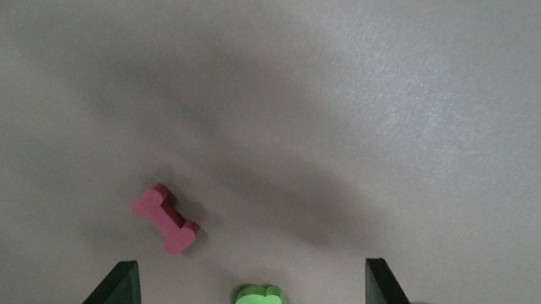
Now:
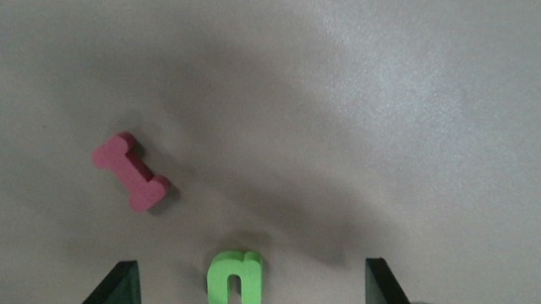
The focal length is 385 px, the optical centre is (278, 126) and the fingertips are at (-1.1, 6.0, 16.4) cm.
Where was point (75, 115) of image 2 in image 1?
[116, 170]
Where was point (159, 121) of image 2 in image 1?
[187, 172]
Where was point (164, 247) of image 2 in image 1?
[196, 284]
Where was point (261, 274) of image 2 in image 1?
out of view
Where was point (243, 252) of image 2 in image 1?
[265, 287]
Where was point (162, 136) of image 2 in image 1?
[192, 185]
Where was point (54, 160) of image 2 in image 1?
[98, 210]
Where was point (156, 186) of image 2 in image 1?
[187, 232]
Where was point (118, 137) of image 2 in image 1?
[154, 190]
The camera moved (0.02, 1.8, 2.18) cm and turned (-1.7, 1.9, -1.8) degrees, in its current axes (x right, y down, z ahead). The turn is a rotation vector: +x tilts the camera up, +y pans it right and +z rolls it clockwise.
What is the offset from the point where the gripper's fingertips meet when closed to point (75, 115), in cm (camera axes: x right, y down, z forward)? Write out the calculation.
Same point in image 1: (116, 170)
Lens distortion: small
With the camera's turn undone = (116, 170) rotated by (1.7, -1.9, 1.8) degrees = (100, 154)
Disparity in y = 154 - 115 = 39 px
Pixels from centre = 154 - 126 = 28 px
Depth = (focal length · move down - pixels from centre · move ahead) / disparity = (385 · 1.8 - 28 · 2.18) / 39 = (693 - 61.04) / 39 = 631.96 / 39 = 16.2 cm
Right of the camera = (x - centre x) · depth / focal length = (75 - 278) · 16.2 / 385 = -8.5 cm
Down from the camera = (y - centre y) · depth / focal length = (115 - 126) · 16.2 / 385 = -0.5 cm
Offset = (right, down, depth) - fingertips = (-8.5, -0.5, 16.2) - (-1.1, 6.0, 16.4) = (-7.4, -6.5, -0.2) cm
Between the fingers? no
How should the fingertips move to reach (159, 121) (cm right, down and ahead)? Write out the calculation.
Same point in image 1: (187, 172)
Lens distortion: small
With the camera's turn undone = (187, 172) rotated by (1.7, -1.9, 1.8) degrees = (172, 158)
Disparity in y = 158 - 121 = 37 px
Pixels from centre = 158 - 126 = 32 px
Depth = (focal length · move down - pixels from centre · move ahead) / disparity = (385 · 1.8 - 32 · 2.18) / 37 = (693 - 69.76) / 37 = 623.24 / 37 = 16.8 cm
Right of the camera = (x - centre x) · depth / focal length = (159 - 278) · 16.8 / 385 = -5.2 cm
Down from the camera = (y - centre y) · depth / focal length = (121 - 126) · 16.8 / 385 = -0.2 cm
Offset = (right, down, depth) - fingertips = (-5.2, -0.2, 16.8) - (-1.1, 6.0, 16.4) = (-4.1, -6.2, 0.4) cm
Between the fingers? no
